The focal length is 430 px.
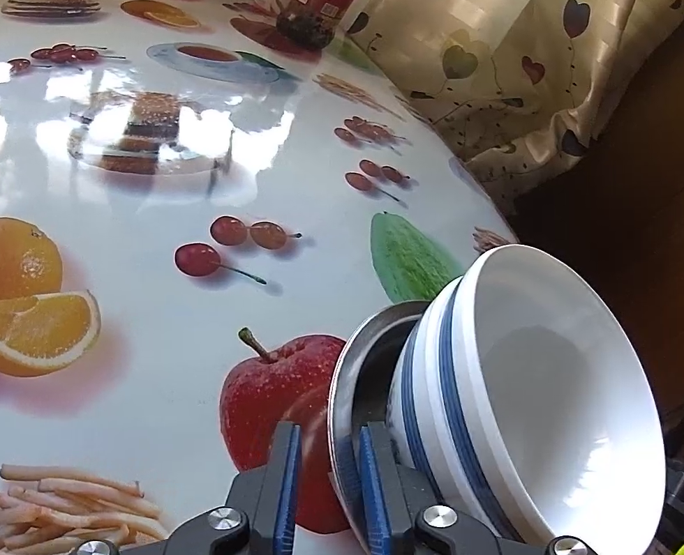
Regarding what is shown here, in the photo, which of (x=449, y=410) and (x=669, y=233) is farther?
(x=669, y=233)

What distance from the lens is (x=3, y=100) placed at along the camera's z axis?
17.0 centimetres

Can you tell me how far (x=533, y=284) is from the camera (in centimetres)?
14.9

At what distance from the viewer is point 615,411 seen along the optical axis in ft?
0.470

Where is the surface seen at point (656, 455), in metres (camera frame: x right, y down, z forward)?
(0.121, 0.063, 0.120)

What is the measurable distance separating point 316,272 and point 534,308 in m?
0.105

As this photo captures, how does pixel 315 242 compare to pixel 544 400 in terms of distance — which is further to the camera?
pixel 315 242

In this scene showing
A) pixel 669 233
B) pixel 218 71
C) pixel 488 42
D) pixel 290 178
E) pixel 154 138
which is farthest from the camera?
pixel 669 233

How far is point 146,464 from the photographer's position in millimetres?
118

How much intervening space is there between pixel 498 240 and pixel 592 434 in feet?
0.735

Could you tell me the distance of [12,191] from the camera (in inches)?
5.74

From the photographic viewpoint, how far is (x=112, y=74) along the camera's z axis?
0.229m

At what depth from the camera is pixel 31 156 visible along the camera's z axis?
161mm

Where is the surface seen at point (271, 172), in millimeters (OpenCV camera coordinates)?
(-40, -62, 243)

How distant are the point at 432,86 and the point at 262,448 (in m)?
0.564

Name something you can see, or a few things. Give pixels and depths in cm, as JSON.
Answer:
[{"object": "steel dish", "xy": [364, 368], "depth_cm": 13.8}]

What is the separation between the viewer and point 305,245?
219 mm

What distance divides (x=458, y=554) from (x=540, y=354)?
0.363ft
